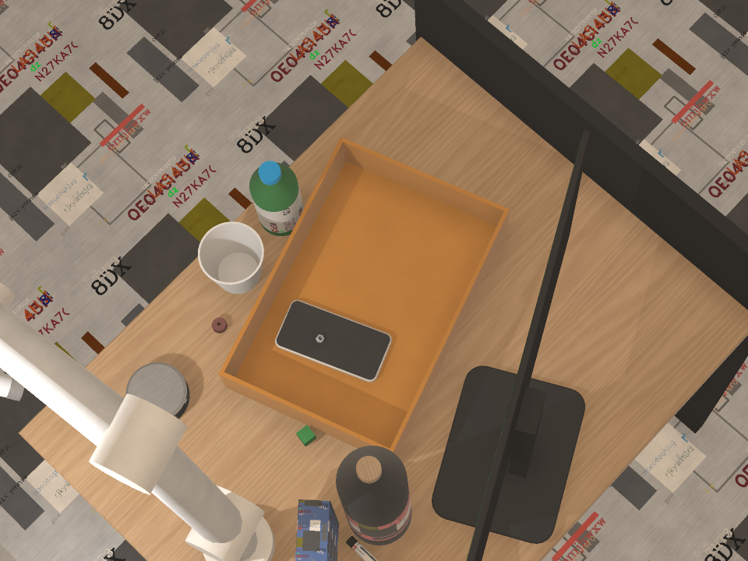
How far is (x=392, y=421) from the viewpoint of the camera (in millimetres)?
2294

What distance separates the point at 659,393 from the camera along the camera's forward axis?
229.2cm

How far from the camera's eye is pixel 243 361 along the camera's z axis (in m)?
2.329

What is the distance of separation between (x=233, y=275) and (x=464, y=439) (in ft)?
1.328

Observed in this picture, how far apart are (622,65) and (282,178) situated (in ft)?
3.811

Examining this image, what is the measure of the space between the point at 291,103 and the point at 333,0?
9.14 inches

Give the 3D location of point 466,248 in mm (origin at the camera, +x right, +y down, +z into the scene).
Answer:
(131, -45, 2365)

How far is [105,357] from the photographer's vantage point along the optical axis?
2343 millimetres

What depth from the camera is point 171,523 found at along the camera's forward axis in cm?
226.7

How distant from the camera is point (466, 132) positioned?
2.422 metres

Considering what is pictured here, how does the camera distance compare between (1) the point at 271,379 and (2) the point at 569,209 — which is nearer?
(2) the point at 569,209

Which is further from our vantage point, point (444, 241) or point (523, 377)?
point (444, 241)

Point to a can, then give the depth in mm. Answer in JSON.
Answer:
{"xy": [160, 387], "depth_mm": 2290}

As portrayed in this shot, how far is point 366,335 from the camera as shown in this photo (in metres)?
2.324

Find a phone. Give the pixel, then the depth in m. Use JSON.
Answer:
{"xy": [339, 343], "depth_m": 2.322}

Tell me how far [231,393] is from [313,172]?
0.346 meters

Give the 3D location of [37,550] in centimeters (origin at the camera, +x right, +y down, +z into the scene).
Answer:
(-60.1, 48.2, 297.3)

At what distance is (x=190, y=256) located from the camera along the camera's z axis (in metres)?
3.128

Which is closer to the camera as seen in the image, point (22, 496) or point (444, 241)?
point (444, 241)
